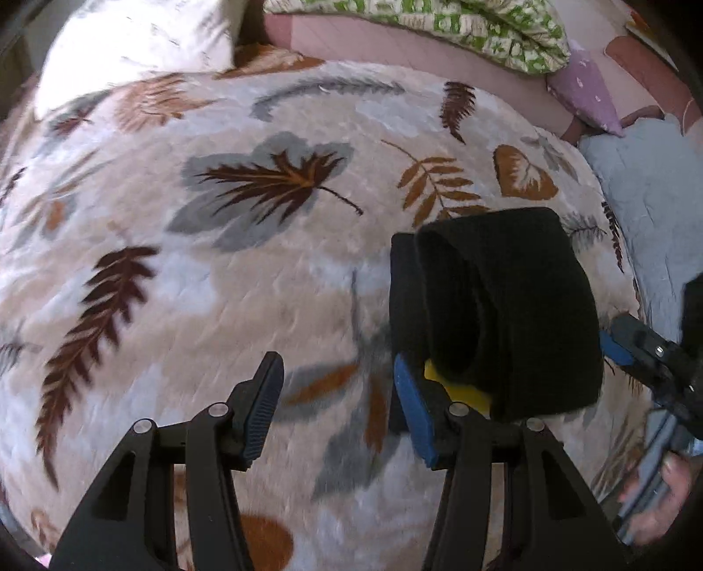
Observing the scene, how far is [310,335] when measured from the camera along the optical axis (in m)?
0.163

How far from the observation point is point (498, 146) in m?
0.296

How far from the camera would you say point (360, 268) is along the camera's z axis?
185mm

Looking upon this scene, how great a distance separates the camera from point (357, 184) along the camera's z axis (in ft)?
0.712

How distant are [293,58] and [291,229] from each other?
33.1 centimetres

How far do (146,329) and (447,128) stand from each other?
37.6 centimetres

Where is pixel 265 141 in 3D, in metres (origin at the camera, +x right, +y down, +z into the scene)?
(-0.068, -0.137, 0.220)

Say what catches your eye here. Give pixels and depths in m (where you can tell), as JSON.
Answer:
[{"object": "pillows", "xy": [439, 21]}, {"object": "folded black pants", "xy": [506, 316], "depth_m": 0.119}, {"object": "bed", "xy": [263, 272], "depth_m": 0.171}]

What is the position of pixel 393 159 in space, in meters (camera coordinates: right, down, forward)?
(0.054, -0.125, 0.237)

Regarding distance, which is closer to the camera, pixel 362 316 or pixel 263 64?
pixel 362 316

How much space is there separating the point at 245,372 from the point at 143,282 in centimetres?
9.4

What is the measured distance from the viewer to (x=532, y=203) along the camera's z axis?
264mm

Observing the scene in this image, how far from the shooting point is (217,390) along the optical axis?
140 mm

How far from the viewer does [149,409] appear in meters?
0.124

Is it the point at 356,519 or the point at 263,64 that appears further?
the point at 263,64

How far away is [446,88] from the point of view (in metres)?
0.340

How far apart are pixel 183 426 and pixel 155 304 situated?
0.359ft

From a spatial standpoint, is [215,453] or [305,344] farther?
[305,344]
